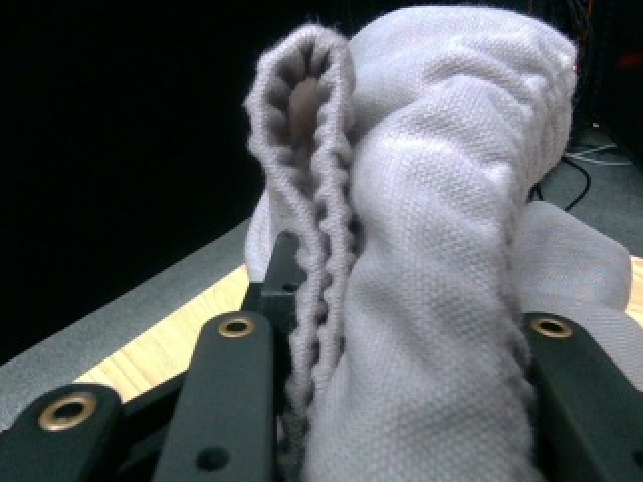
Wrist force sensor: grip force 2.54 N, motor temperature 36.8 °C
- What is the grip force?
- 2.54 N
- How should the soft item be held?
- Pinch a fold firmly between the fingers.
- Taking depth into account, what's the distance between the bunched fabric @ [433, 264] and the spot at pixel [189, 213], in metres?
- ~1.26 m
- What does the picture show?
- Dark gripper fingers are around a bunched, pale grey piece of fabric above a light wooden surface, with a dark background and some cables behind.
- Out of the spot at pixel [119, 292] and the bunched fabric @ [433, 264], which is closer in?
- The bunched fabric @ [433, 264]
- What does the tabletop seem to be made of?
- It looks like light-coloured wood.
